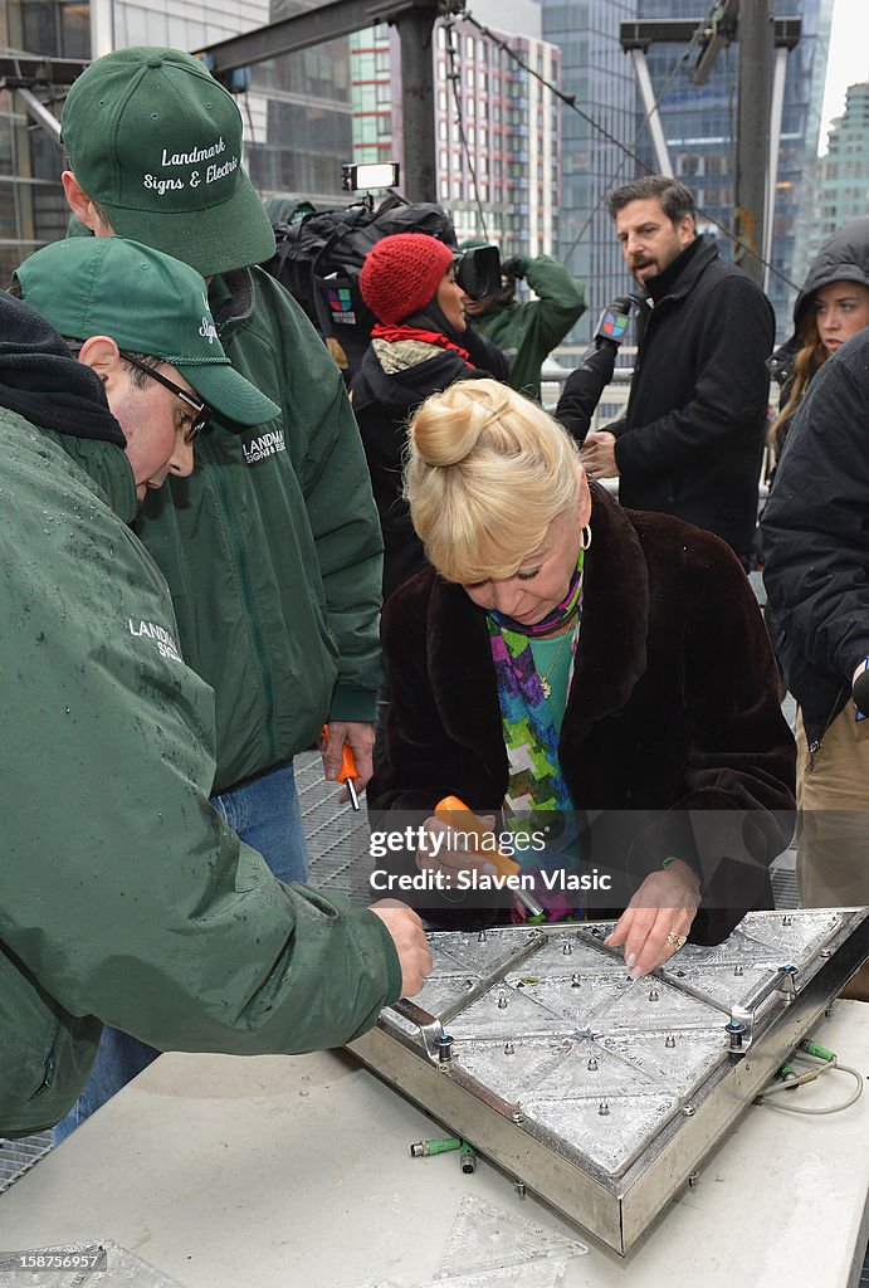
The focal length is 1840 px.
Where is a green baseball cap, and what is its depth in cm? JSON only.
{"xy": [141, 315], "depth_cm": 173.4}
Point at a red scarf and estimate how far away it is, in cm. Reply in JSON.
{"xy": [418, 335], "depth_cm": 334.6}
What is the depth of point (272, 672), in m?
2.23
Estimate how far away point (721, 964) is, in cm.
187.9
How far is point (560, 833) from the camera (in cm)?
217.9
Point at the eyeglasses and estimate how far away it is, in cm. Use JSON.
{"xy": [180, 393], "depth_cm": 175.9}
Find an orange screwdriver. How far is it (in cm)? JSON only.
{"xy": [491, 855], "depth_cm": 212.3}
